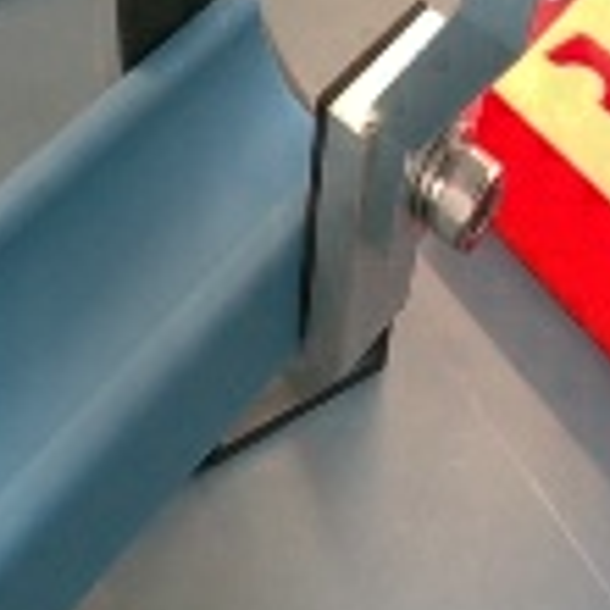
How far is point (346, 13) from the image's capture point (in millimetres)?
501

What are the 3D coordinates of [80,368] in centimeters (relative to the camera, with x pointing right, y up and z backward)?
(-3.2, -0.7, -12.0)

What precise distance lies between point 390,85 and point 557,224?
0.27 m

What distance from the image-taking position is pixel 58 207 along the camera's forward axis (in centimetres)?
12.9

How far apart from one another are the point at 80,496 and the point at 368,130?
0.05 m

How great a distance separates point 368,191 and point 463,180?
0.042 feet

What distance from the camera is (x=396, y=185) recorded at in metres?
0.12

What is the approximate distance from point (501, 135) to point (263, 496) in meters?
0.16

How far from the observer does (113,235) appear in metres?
0.13

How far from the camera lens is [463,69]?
0.409 ft

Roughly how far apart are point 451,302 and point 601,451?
78 mm

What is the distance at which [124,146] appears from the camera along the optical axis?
0.14m

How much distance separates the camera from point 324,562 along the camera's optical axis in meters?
0.31

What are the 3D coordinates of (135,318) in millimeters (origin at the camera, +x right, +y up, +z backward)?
(-25, -2, -126)

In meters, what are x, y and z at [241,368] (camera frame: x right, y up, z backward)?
(-0.011, -0.008, -0.140)

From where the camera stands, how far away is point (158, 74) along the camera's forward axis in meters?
0.15

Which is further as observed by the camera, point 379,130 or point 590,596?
point 590,596

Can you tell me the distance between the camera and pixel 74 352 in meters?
0.12

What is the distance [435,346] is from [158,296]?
25.4 centimetres
